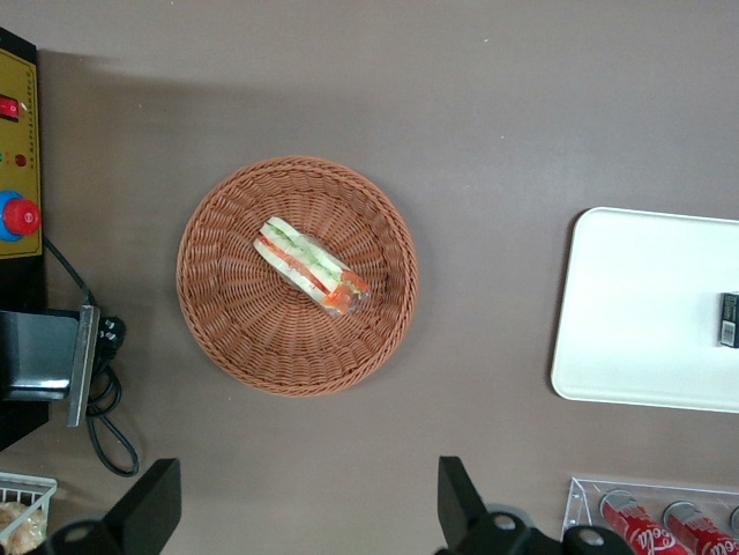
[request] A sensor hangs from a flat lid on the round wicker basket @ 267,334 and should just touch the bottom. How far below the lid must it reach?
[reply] 45 mm
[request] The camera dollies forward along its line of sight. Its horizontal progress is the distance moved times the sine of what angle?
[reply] 7°
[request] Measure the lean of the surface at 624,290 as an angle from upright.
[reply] 90°
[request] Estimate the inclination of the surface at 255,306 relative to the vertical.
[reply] 88°
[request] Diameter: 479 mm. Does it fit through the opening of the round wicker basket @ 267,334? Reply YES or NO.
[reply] NO
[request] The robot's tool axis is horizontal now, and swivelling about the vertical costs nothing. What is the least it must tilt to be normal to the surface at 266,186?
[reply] 33°
